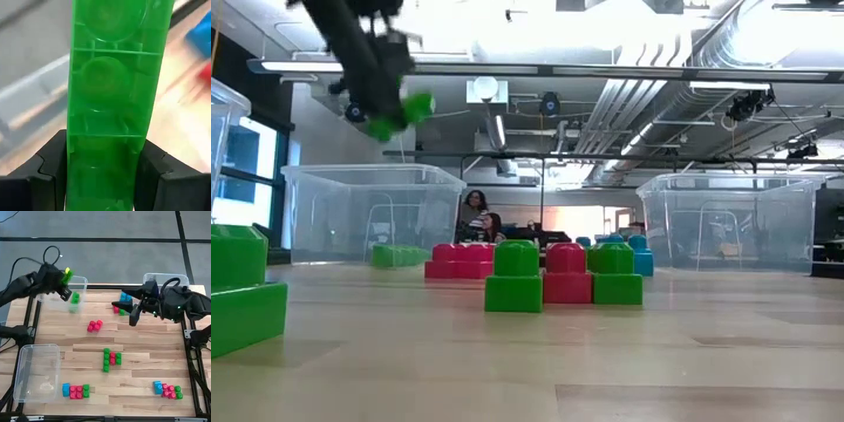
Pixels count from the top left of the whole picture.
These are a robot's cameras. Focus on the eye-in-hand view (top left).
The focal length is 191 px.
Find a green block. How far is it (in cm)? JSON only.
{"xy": [111, 88], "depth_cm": 7.5}
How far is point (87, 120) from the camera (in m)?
0.079
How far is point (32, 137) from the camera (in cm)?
33.8
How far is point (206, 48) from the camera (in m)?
0.345
